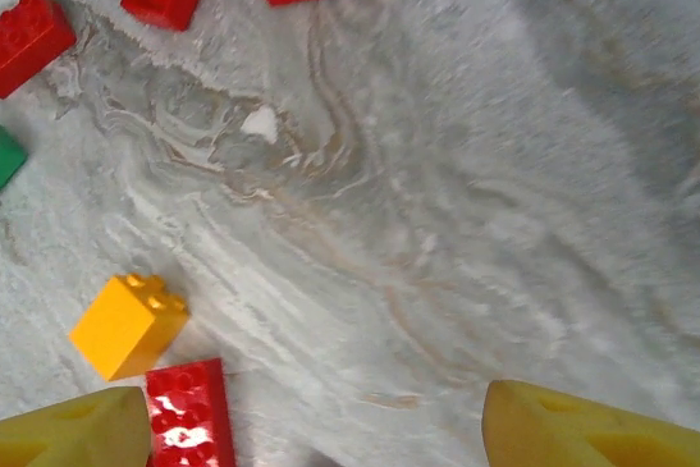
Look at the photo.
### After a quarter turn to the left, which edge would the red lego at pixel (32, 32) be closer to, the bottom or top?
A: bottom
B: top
A

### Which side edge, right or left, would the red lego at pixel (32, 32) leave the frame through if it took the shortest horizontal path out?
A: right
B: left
B

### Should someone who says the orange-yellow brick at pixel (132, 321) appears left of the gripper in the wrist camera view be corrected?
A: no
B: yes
A

